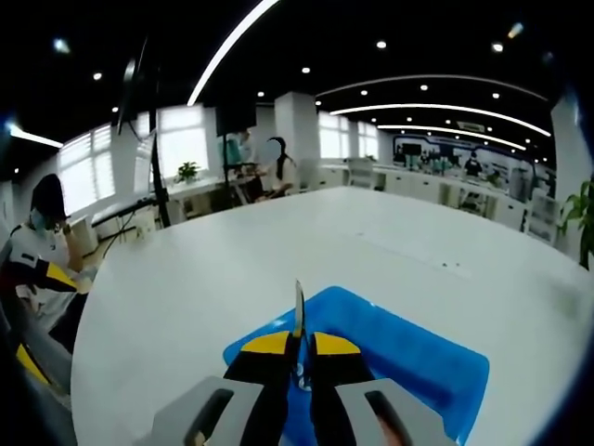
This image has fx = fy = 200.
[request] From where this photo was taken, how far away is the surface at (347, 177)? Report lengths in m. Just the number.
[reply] 3.05
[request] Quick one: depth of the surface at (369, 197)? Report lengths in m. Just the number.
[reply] 0.79
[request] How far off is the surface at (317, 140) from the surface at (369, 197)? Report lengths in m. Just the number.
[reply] 4.08
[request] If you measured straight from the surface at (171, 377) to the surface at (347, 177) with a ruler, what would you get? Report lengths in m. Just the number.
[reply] 3.26
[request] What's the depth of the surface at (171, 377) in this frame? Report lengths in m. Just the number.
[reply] 0.13
